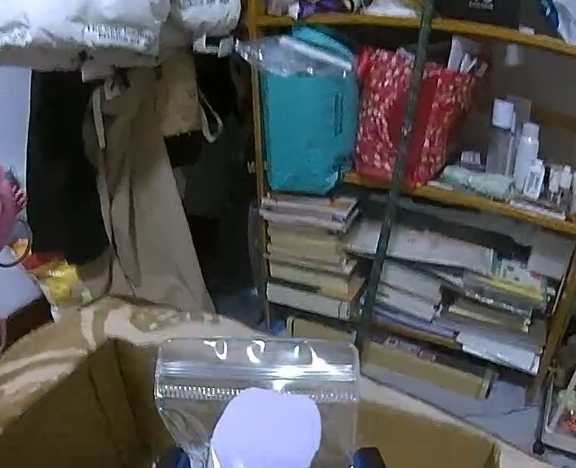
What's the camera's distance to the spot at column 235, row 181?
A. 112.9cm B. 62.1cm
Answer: A
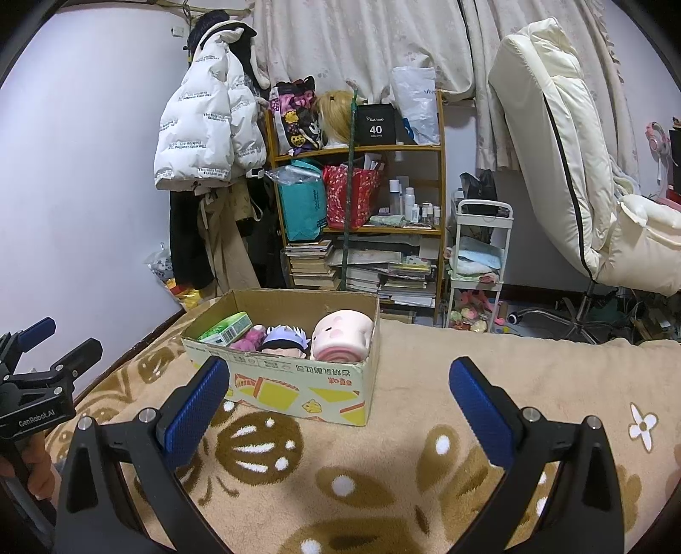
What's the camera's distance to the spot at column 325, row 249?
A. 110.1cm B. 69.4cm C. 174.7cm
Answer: A
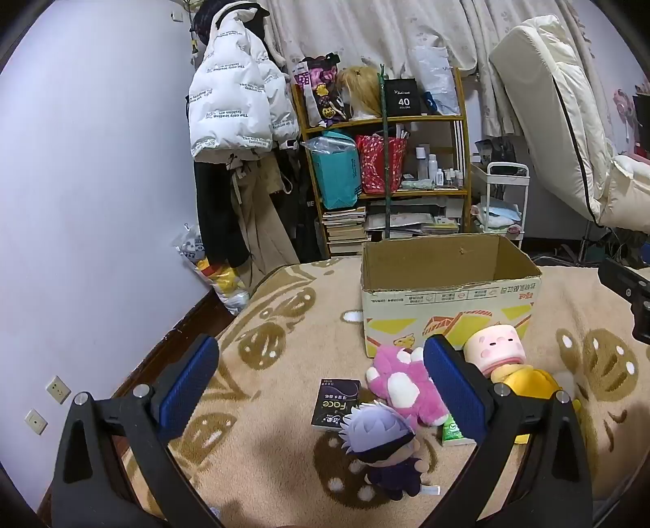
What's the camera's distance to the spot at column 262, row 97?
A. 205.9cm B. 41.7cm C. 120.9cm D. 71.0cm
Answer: D
